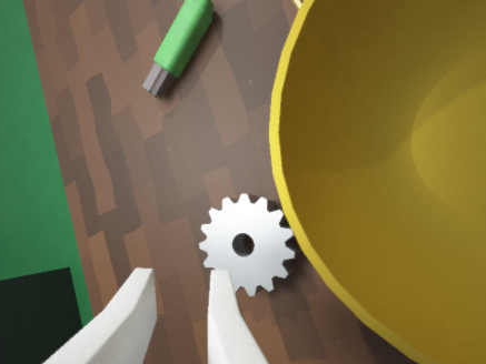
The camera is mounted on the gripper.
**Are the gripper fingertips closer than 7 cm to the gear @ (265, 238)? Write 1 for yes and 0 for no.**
1

